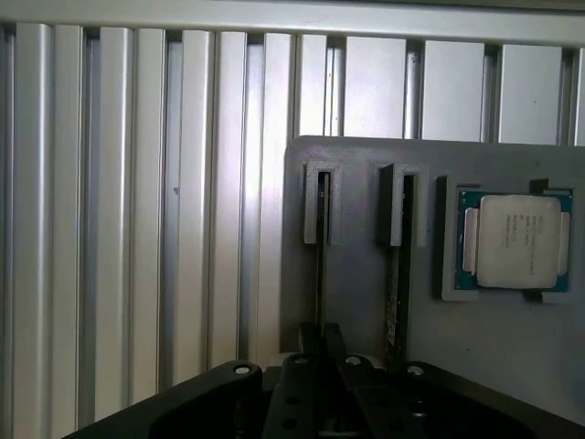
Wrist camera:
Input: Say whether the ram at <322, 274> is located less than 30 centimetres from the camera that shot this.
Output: Yes
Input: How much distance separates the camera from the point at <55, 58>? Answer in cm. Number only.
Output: 17.6
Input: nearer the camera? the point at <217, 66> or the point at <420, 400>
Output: point at <420, 400>
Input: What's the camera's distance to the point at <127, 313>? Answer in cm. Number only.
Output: 18.0
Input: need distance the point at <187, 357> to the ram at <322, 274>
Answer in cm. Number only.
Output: 8.0
